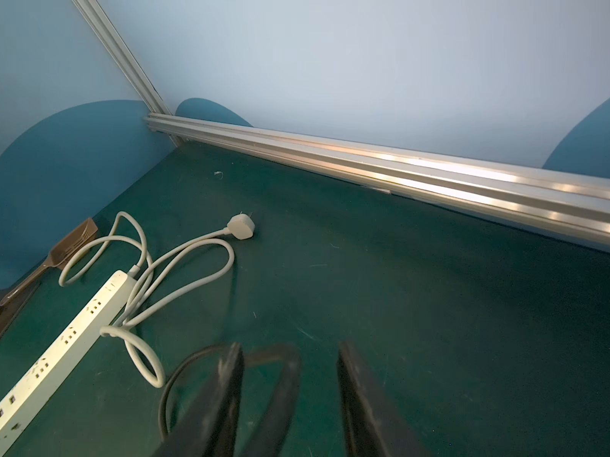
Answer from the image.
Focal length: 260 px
[request] Say the depth of the point at (27, 183). I need it in centimeters. Format: JSON
[reply] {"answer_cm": 51.2}
[request] Length of the straight line joining the point at (217, 320) and the point at (138, 209) in centimeters? Format: JSON
[reply] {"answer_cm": 38.3}
[request] Please tell me the depth of the point at (513, 235) as seen from the camera. I need it in centimeters. Format: JSON
[reply] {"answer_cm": 28.1}
